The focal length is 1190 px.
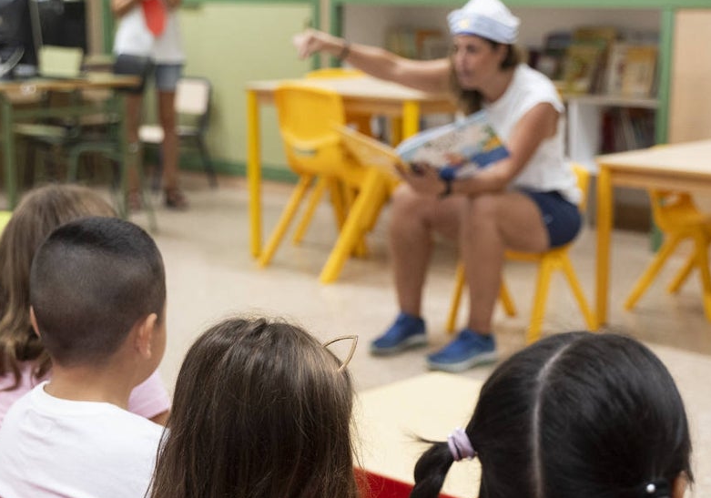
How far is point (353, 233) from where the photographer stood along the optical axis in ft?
16.2

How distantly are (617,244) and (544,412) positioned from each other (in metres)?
4.94

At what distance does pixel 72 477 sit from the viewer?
1338mm

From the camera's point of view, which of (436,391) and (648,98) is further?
(648,98)

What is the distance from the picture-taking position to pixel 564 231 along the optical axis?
12.8 ft

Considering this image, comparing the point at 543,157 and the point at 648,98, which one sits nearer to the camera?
the point at 543,157

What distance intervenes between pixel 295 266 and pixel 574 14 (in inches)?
86.6

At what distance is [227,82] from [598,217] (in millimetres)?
3776

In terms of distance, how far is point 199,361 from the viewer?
3.64 ft

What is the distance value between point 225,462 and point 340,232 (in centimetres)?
456

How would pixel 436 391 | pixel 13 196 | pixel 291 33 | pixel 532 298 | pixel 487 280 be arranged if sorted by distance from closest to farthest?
pixel 436 391 < pixel 487 280 < pixel 532 298 < pixel 13 196 < pixel 291 33

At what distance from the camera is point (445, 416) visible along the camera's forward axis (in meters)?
2.18

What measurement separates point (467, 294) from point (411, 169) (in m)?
0.78

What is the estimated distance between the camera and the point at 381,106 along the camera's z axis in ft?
15.7

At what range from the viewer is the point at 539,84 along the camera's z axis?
384 centimetres

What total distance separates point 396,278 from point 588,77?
244 centimetres

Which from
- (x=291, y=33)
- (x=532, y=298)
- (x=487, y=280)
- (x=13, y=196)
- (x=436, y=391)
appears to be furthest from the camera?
(x=291, y=33)

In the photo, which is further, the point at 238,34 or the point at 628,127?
the point at 238,34

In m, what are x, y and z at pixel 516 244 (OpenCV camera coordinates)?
(0.53, -0.01, 3.89)

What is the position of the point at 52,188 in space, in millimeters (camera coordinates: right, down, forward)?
(-531, -105, 2080)

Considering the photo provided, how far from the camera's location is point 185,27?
7.67m

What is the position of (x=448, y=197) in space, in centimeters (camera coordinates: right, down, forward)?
(30, -17, 390)

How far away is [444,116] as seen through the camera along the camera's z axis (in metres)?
6.78
